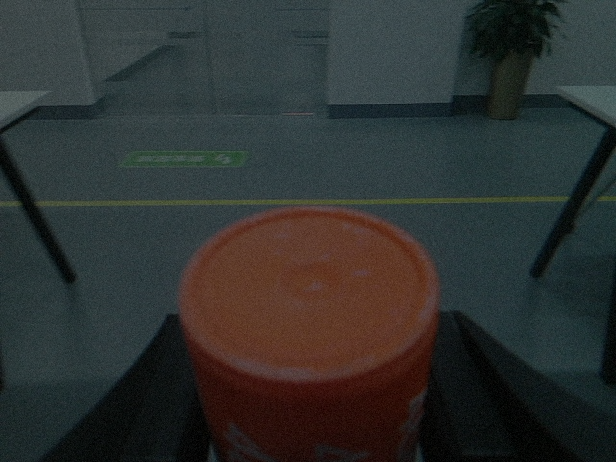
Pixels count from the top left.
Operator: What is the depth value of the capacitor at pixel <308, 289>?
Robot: 8 cm, roughly.
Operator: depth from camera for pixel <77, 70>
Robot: Looks like 342 cm.
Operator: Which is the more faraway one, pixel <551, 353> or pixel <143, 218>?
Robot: I think pixel <143, 218>.
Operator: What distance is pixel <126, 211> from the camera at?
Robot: Its depth is about 233 cm.
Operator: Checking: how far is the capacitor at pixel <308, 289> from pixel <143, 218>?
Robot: About 232 cm.
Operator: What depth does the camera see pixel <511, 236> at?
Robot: Estimated at 206 cm.
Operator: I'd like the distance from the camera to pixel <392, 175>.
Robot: Pixel <392, 175> sits about 266 cm away.
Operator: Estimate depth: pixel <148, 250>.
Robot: Maybe 200 cm.
